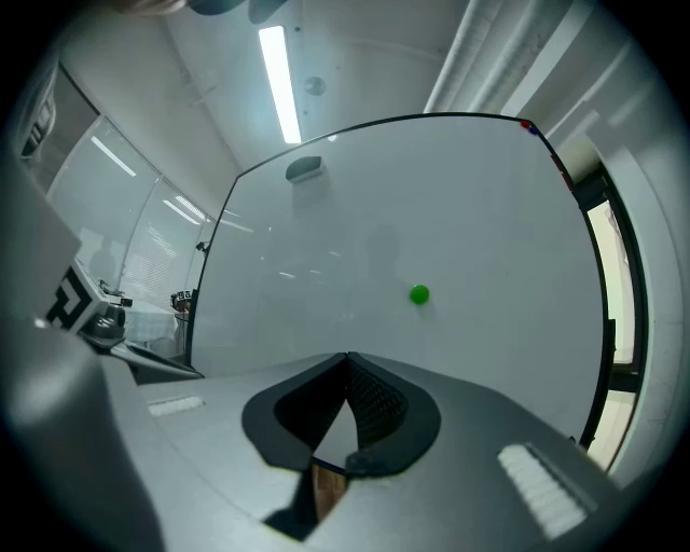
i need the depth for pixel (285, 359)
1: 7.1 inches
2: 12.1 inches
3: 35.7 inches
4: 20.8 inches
2: 12.1 inches
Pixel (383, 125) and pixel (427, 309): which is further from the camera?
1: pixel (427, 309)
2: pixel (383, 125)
2: pixel (383, 125)
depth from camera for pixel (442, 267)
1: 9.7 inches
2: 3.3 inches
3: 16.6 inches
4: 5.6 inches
1: 9.7 inches
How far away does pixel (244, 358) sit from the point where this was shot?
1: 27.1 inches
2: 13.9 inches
2: 13.9 inches
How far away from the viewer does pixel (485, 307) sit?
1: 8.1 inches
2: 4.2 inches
1: 8.1 inches
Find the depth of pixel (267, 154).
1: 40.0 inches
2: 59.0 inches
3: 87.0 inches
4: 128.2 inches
3: 87.0 inches
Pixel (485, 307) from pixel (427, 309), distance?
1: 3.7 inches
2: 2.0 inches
1: 3.7 inches
